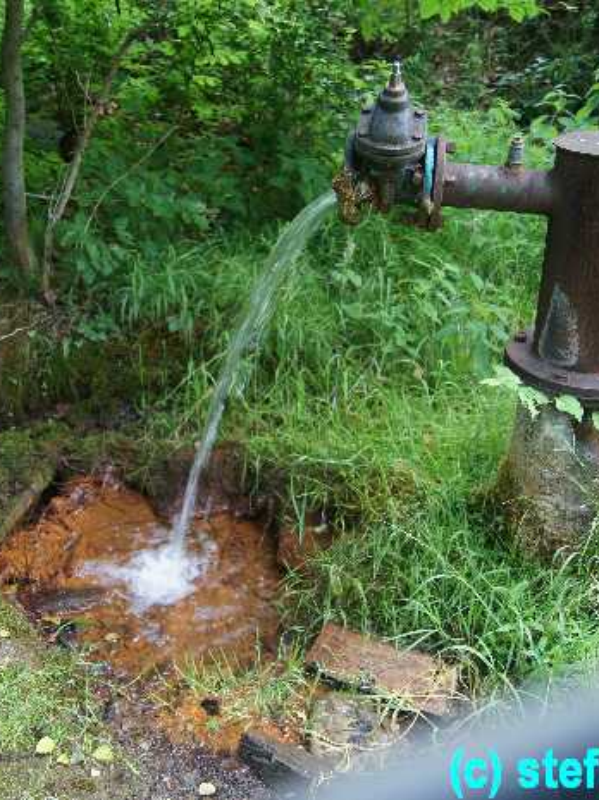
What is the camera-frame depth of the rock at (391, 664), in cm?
240.6
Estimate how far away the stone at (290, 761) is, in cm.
218.6
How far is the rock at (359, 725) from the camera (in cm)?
227.5
